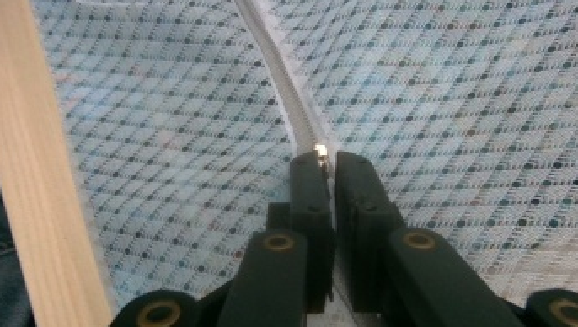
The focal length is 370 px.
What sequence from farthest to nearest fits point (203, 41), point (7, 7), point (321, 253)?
point (7, 7) → point (203, 41) → point (321, 253)

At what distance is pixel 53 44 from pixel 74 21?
1.5 centimetres

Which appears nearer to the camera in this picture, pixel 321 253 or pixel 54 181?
pixel 321 253

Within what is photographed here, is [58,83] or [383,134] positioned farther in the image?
[58,83]

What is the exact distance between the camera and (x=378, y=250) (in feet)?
0.235

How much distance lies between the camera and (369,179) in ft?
0.280

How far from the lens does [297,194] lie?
80 mm

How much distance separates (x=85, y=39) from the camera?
15.5 centimetres

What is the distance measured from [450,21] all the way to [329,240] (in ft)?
0.324

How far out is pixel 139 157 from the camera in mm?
124

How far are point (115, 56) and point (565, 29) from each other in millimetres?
163

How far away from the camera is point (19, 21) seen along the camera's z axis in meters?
0.166

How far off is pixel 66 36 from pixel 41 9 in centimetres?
2.1

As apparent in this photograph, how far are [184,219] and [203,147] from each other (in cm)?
2.5

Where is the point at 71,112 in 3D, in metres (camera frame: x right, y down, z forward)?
(-0.088, -0.021, 0.148)

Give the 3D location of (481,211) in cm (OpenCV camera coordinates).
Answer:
(5.4, 1.3, 10.1)

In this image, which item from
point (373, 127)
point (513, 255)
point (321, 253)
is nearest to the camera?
point (321, 253)

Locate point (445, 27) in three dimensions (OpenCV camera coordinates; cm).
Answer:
(5.6, -4.8, 12.8)

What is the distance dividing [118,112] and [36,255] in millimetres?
66

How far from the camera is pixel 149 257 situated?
11.2 centimetres

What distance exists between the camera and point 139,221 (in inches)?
4.54

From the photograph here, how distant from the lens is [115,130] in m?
0.133
